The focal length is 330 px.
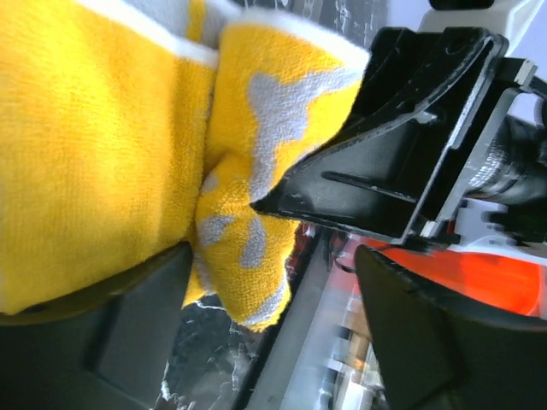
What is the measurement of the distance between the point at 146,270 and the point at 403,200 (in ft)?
0.40

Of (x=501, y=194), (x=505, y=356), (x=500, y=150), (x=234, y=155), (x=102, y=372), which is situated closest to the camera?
(x=505, y=356)

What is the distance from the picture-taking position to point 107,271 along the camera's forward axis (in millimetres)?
104

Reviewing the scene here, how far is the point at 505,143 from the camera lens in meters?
0.18

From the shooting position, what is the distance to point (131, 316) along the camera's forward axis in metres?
0.09

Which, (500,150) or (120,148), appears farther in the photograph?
(500,150)

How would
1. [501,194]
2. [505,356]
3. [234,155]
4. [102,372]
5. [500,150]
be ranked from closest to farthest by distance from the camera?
[505,356]
[102,372]
[234,155]
[500,150]
[501,194]

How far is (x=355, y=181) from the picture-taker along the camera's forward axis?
0.16 m

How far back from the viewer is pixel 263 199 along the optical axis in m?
0.14

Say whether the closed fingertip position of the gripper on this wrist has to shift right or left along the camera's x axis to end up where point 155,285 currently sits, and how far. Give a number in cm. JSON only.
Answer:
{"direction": "left", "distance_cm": 3.5}

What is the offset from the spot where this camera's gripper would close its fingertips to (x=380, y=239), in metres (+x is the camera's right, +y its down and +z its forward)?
(0.055, -0.004, 0.017)

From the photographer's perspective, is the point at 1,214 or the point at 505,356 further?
the point at 1,214

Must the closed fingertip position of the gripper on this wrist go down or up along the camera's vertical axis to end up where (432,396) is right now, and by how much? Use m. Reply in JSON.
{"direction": "down", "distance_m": 0.024}

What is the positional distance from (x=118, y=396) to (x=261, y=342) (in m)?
0.22

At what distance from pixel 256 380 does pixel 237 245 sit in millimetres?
208

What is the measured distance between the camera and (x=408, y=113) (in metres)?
0.14

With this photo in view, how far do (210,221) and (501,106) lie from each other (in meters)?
0.14

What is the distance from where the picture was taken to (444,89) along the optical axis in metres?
0.14

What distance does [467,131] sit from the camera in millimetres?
155

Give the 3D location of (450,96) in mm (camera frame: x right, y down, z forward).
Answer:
(79, -50, 148)

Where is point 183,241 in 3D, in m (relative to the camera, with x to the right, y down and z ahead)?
(-0.039, 0.014, 0.141)

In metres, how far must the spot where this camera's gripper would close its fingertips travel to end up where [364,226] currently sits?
0.05

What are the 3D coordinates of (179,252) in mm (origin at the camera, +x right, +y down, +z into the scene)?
(-37, 17, 131)

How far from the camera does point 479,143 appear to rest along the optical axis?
15.4cm

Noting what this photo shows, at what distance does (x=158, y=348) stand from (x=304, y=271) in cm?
27.7

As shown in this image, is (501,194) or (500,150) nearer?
(500,150)

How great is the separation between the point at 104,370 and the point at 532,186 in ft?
0.80
